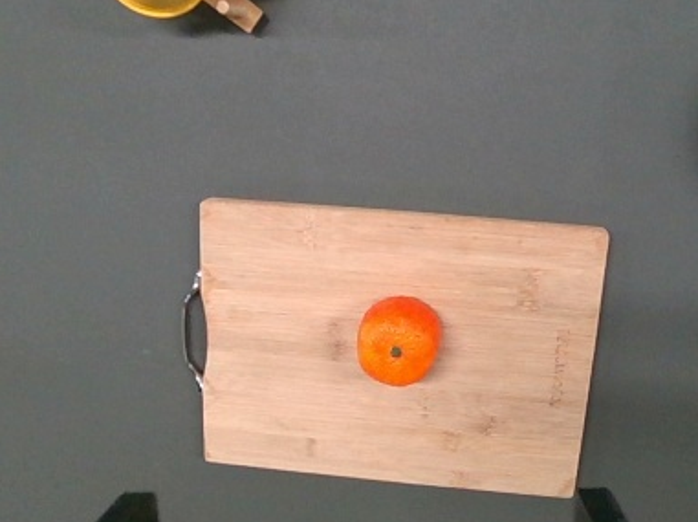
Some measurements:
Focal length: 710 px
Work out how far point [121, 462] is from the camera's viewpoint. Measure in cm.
67.4

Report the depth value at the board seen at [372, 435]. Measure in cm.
61.5

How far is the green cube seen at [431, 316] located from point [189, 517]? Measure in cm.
green cube not found

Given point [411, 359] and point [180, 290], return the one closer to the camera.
point [411, 359]

